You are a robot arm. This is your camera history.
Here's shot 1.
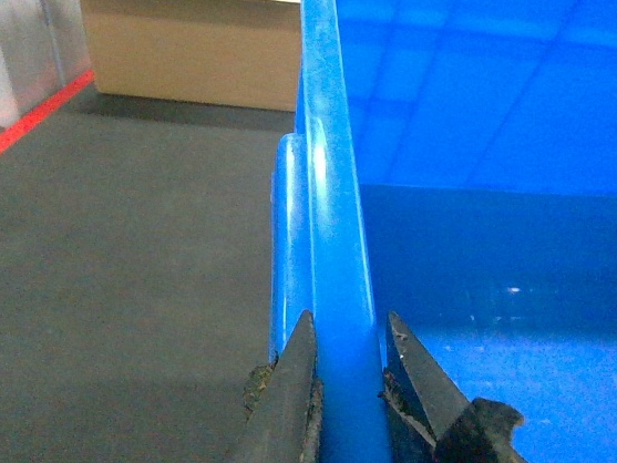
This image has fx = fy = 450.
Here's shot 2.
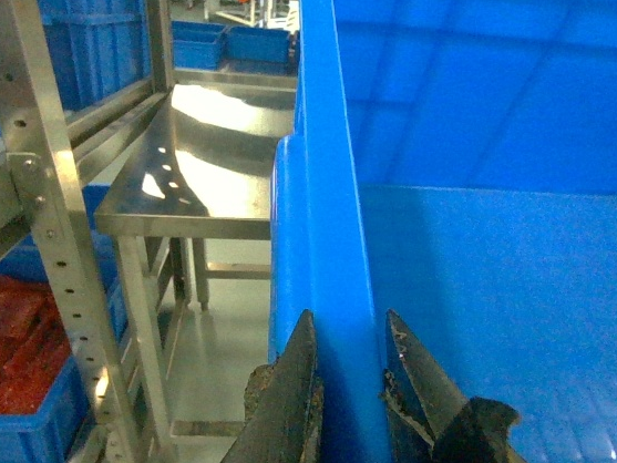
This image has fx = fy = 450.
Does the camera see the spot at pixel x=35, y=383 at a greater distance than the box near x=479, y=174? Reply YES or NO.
YES.
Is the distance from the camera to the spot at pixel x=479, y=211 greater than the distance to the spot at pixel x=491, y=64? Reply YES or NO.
YES.
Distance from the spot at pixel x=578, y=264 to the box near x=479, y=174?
92 mm.
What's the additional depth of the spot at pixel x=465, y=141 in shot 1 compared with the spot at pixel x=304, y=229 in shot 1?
179 mm.
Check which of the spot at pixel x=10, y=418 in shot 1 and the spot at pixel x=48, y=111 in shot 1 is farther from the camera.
The spot at pixel x=48, y=111 in shot 1.
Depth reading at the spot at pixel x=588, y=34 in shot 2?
227 mm.
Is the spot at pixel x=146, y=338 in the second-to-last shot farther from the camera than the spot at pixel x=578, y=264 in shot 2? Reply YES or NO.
YES.
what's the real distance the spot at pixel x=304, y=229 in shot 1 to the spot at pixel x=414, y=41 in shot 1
165 mm.
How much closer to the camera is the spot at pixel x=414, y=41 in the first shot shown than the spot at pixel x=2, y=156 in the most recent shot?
277 mm.
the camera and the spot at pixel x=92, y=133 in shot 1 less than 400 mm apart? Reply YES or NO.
NO.
